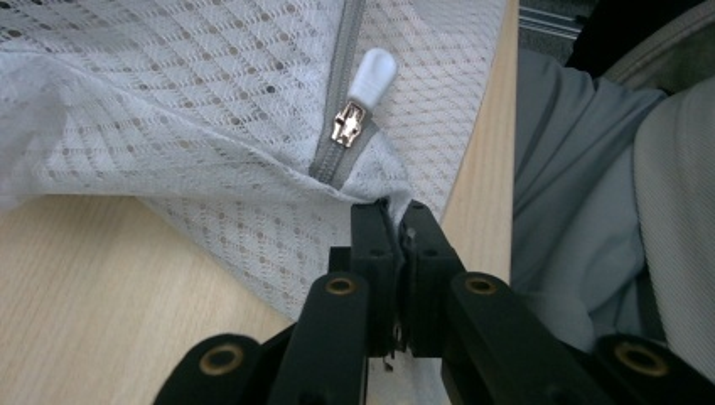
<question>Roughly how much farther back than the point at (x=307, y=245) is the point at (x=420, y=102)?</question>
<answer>about 5.0 centimetres</answer>
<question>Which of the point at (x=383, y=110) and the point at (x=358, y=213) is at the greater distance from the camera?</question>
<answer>the point at (x=383, y=110)</answer>
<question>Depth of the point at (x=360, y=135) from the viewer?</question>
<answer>about 11.5 centimetres</answer>
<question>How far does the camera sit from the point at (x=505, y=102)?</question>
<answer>about 16.6 centimetres</answer>
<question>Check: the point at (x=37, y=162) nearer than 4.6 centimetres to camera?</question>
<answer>no</answer>
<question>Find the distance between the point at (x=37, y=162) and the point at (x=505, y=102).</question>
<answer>about 17.8 centimetres</answer>
